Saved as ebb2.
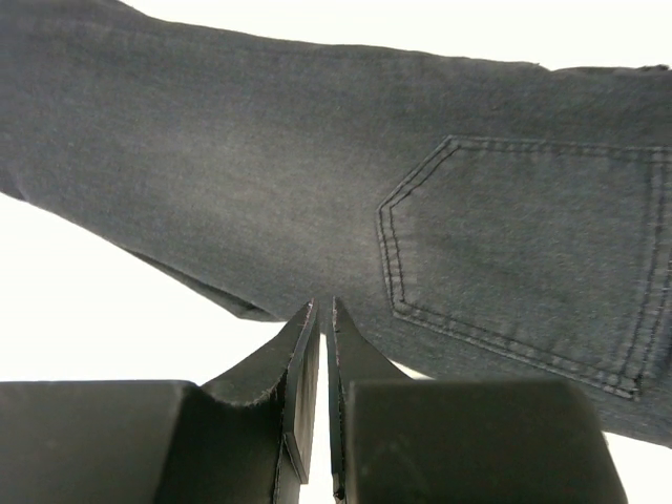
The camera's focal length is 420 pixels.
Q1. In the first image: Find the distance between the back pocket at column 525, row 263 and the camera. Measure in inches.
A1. Depth: 9in.

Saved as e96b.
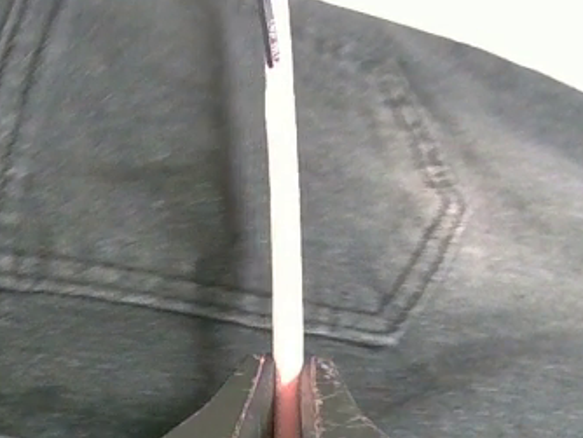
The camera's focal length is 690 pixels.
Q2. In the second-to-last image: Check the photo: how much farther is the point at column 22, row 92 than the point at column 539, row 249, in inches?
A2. Looks like 5in.

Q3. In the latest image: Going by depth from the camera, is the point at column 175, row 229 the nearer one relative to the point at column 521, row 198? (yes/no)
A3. Yes

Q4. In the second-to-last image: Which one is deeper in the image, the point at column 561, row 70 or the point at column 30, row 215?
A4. The farther one is the point at column 30, row 215.

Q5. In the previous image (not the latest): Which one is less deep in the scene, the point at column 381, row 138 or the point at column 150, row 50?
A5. The point at column 381, row 138, I think.

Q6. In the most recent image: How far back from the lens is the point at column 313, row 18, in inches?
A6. 9in or so.

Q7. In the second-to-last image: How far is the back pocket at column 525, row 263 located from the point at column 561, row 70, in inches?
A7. Approximately 5in.

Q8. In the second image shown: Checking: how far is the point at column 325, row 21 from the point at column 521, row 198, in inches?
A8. Close to 4in.

